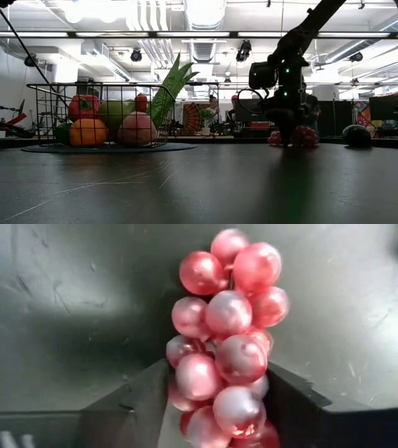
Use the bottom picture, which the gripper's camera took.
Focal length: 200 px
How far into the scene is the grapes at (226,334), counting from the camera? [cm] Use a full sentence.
The grapes at (226,334) is at a depth of 8.2 centimetres.
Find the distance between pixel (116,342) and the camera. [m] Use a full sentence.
In this image, the depth of pixel (116,342) is roughly 0.104 metres.
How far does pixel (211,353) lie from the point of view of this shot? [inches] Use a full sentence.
The range from the camera to pixel (211,353) is 3.6 inches.
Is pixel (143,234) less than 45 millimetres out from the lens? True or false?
False.
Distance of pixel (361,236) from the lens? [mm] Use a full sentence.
From where the picture was taken, pixel (361,236) is about 123 millimetres away.
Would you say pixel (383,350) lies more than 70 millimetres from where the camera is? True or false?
True.
